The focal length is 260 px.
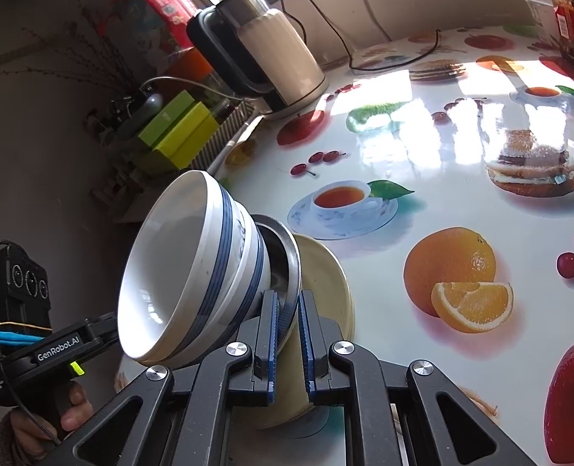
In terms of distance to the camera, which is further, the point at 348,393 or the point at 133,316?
the point at 133,316

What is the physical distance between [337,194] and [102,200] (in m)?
0.971

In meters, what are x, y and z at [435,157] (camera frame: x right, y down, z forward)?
(0.131, -0.067, 0.195)

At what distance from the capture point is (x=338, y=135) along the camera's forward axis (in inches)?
11.60

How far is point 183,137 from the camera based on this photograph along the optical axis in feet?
1.556

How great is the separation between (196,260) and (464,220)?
171 mm

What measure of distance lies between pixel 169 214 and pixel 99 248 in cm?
94.5

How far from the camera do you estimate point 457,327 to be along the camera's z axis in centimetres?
11.9

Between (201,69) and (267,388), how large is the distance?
62.8 cm

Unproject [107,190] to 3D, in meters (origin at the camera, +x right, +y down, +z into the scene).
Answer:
(-0.711, -0.166, 0.832)

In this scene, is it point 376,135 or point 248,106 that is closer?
point 376,135

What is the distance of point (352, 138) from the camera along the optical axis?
27.5cm

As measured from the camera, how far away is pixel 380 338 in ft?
0.473

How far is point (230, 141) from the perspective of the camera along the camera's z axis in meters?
0.516

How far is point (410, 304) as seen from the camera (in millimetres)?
145

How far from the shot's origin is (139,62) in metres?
0.601

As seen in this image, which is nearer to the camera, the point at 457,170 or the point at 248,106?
the point at 457,170

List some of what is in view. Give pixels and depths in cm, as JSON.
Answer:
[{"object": "cream plate", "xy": [326, 276], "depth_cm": 15.6}, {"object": "cream electric kettle", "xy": [278, 58], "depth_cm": 33.9}, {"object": "counter", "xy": [429, 122], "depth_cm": 22.1}, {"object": "metal plate", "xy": [282, 256], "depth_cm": 14.5}]
